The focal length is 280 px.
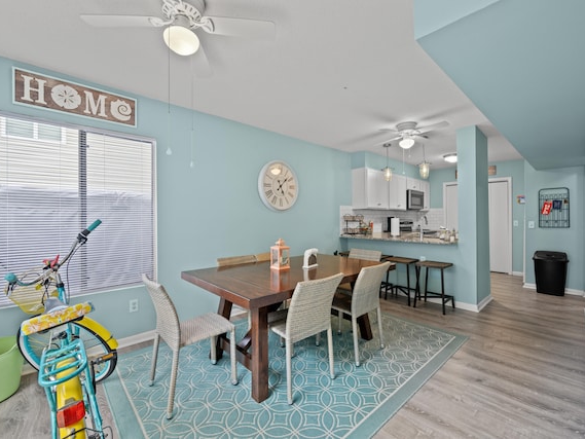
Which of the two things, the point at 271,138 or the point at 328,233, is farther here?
the point at 328,233

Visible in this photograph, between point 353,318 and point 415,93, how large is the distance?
2.17 m

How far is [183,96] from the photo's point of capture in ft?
9.17

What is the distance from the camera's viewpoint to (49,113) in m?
2.32

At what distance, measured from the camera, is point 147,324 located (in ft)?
9.34

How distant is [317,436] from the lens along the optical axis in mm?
1597

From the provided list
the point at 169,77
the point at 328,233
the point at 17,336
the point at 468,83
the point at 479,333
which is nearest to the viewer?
the point at 468,83

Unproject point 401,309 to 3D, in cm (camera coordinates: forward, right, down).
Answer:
(371, 143, 119)

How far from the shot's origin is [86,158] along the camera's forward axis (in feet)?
8.23

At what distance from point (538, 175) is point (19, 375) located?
275 inches

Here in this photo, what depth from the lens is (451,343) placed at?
8.96 ft

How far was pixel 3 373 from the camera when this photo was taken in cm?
188

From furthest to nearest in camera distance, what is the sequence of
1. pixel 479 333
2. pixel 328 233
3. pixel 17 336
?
pixel 328 233 > pixel 479 333 > pixel 17 336

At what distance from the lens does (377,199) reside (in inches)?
205

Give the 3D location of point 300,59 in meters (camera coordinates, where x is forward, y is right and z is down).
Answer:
(2.13, 0.06, -1.22)

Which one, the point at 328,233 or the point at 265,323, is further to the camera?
the point at 328,233

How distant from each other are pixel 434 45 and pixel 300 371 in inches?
90.6

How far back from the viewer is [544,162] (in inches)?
160

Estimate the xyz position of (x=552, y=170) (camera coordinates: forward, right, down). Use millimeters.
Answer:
(4652, 4273, -810)

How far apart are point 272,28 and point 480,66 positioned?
1.09 meters

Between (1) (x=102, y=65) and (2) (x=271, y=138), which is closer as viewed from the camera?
(1) (x=102, y=65)

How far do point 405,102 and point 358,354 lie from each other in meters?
2.48

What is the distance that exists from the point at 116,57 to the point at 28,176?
46.5 inches
